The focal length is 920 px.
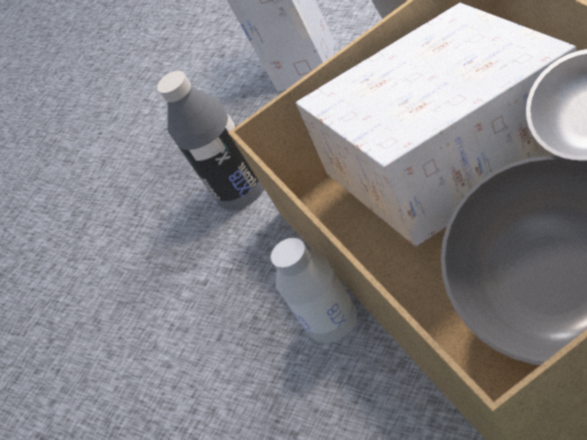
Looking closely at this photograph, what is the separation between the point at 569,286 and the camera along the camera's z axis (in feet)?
2.40

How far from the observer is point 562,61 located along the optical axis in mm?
735

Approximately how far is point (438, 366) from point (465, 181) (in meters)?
0.18

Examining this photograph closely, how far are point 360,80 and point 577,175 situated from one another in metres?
0.22

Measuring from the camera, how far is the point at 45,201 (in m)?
1.13

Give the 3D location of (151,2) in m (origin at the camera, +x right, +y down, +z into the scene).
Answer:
(-0.208, -0.320, 1.346)

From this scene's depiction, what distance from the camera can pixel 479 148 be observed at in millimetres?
750

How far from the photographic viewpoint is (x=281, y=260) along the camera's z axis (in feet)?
2.48

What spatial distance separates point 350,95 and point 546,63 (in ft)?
0.56

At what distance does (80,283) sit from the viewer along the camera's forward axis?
99.9 centimetres

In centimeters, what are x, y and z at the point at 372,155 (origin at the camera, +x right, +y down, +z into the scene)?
(6.3, -5.2, 73.5)

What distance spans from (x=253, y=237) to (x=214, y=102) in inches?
5.63

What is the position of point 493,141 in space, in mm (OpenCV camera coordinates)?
(164, -64, 753)

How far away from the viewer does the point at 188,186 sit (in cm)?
103.2

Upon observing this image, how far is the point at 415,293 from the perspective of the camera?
0.80 metres

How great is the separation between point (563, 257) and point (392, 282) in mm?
154

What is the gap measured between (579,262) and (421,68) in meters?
0.22

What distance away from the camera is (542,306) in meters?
0.73
